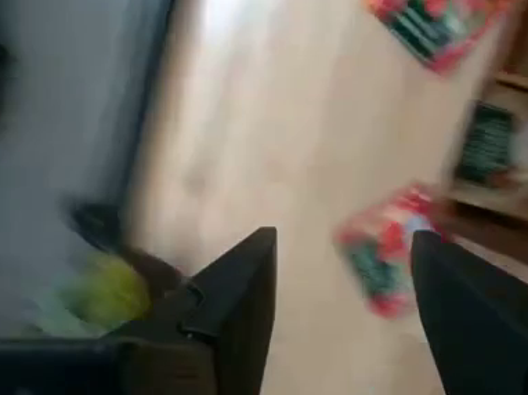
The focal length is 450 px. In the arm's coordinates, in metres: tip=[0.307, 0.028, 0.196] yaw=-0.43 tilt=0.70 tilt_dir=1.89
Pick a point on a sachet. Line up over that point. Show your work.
Sachet: at (384, 254)
Where the gripper would land: (485, 244)
Error right in the image ≈ -0.065 m
Error up in the image ≈ -0.007 m
Image right, in the arm's axes = (cos(yaw), sin(yaw)) = (cos(-0.43), sin(-0.43)) = (0.909, -0.417)
Image up, in the arm's axes = (-sin(yaw), cos(yaw)) = (0.417, 0.909)
Move = error right × image right + error up × image up = -0.065 × (0.909, -0.417) + (-0.007) × (0.417, 0.909) = (-0.062, 0.021) m
Goal = tip + move = (0.307, 0.028) + (-0.062, 0.021) = (0.245, 0.049) m
Length of the move = √((-0.062)² + 0.021²) = 0.065 m
Already lined up (within 0.02 m)? 0.065 ≥ 0.02, so no
